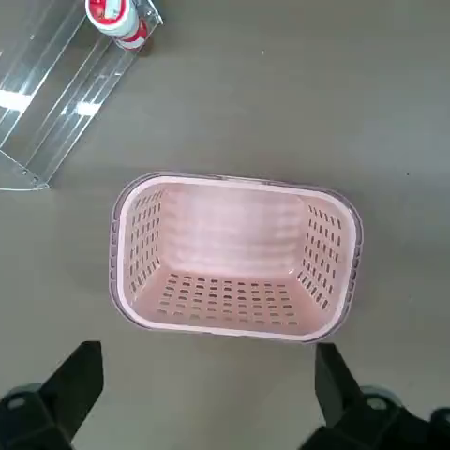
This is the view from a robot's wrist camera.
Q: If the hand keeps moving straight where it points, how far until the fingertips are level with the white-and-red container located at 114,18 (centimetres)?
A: 30.4 cm or so.
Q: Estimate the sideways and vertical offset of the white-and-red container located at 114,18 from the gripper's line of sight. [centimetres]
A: Slide 13.4 cm to the left and 26.5 cm up.
